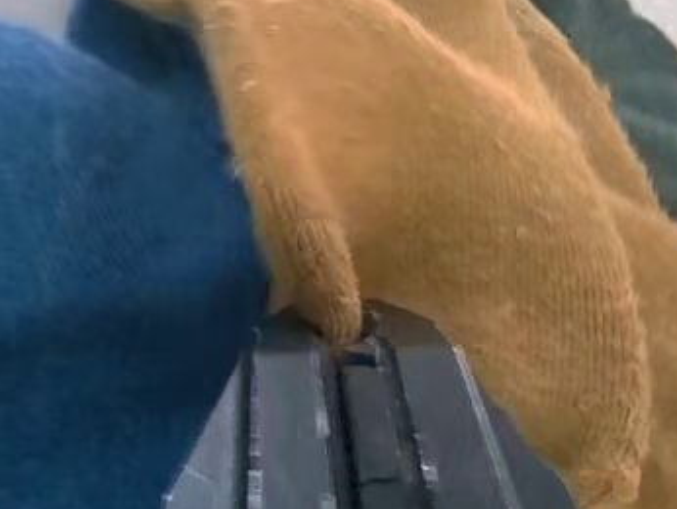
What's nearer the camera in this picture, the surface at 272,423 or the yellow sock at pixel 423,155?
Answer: the surface at 272,423
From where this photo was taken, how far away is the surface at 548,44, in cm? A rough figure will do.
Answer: about 17 centimetres
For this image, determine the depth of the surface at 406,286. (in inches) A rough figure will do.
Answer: about 4 inches
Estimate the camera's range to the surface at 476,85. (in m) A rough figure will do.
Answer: about 0.12 metres
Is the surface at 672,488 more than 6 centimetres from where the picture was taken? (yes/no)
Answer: yes
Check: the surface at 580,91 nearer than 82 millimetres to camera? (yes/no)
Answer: no
